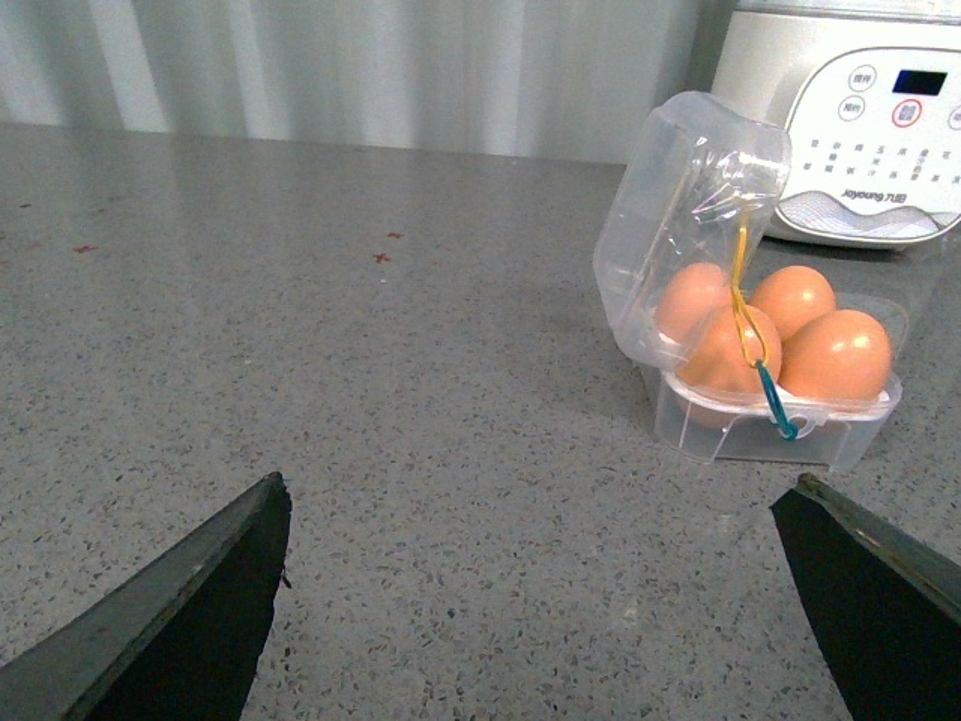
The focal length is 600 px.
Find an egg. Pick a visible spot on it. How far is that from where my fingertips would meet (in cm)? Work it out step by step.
Where the fingertips would meet: pixel (532, 495), depth ≈ 10.2 cm
Egg: pixel (838, 356), depth ≈ 24.3 cm
Forward = object depth - fingertip depth = 24.3 - 10.2 = 14.1 cm
Right of the fingertips ≈ 13.8 cm
Down from the fingertips ≈ -2.7 cm
Distance = sqrt(forward^2 + right^2 + down^2) = sqrt(14.1^2 + 13.8^2 + (-2.7)^2) = 19.9 cm
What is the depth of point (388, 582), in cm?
20.2
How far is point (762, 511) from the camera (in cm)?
24.0
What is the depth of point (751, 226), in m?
0.21
